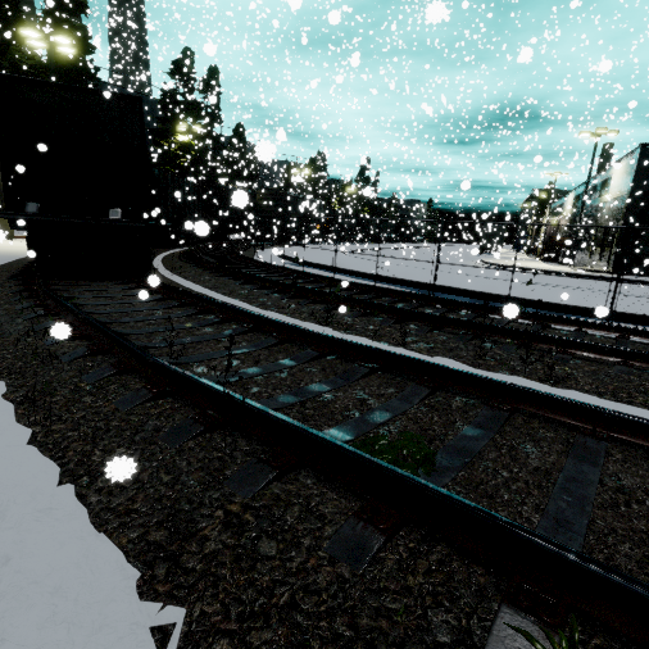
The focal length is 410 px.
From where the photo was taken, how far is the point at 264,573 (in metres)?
1.87

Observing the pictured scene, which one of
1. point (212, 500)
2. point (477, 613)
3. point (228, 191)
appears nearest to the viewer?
point (477, 613)

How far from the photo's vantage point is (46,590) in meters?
1.80

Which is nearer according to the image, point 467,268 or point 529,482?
point 529,482

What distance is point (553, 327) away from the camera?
7953 mm

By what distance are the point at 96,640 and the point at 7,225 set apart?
96.4 ft

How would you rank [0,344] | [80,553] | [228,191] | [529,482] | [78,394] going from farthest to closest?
[228,191], [0,344], [78,394], [529,482], [80,553]

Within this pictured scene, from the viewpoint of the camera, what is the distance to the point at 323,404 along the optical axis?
372 cm

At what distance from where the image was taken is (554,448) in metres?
3.16

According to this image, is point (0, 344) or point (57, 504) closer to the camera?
point (57, 504)

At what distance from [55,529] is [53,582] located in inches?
14.6

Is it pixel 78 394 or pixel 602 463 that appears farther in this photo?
pixel 78 394

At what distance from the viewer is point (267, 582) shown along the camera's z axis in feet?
6.00

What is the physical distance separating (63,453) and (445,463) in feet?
8.74

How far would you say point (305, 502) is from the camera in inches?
91.0

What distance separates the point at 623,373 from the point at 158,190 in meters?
24.1

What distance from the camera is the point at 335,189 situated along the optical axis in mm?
78849

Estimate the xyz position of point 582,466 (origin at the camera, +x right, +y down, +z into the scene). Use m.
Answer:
(1.86, 1.03, 2.91)

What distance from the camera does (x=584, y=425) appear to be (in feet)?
11.2

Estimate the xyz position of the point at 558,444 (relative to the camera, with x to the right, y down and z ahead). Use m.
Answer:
(1.86, 0.96, 3.23)

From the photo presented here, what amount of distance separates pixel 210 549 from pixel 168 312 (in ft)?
18.8

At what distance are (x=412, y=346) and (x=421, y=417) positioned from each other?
9.02 ft

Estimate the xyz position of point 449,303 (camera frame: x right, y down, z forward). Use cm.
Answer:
(276, -45, 908)
